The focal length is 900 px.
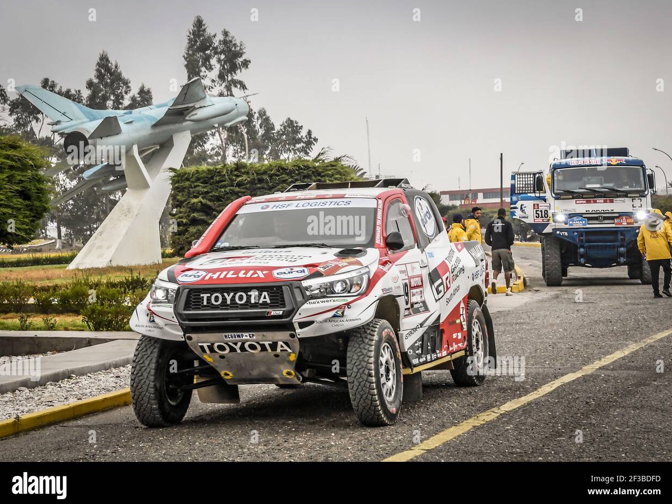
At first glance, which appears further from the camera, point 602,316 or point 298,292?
point 602,316

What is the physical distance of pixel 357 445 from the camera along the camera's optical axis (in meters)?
6.79

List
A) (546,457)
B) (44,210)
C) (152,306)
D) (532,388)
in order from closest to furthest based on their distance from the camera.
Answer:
(546,457) → (152,306) → (532,388) → (44,210)

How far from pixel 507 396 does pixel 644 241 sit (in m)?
12.0

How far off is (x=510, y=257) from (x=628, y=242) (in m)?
3.81

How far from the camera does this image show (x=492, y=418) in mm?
7743

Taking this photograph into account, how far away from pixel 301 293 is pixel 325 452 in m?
1.27

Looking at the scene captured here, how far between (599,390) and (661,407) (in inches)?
38.3

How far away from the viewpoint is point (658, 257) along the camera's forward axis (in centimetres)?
1925

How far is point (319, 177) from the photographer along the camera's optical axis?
104 ft

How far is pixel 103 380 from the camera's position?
413 inches

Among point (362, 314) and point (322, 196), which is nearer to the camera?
point (362, 314)

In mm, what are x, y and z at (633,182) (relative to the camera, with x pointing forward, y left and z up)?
(23668, -7806, 1824)

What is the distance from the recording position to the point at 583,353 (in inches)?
464

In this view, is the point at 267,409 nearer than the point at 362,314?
No

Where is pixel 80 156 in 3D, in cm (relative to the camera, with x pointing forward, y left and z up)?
(3688, 1044, 392)

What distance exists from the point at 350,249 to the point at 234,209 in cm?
161

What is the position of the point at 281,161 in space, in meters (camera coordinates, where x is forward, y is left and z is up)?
(32.97, 2.00, 3.31)

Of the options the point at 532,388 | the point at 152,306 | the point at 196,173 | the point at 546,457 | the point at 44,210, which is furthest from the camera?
the point at 196,173

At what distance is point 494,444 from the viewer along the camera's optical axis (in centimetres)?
671

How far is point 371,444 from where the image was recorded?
22.4 ft

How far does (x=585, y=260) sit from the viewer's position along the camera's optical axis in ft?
78.5
